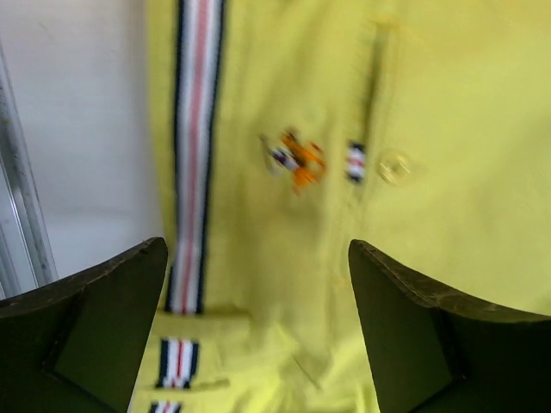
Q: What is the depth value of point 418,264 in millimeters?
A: ~196 mm.
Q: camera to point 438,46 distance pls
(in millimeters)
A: ~157 mm.
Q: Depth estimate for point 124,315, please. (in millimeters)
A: ~109 mm.
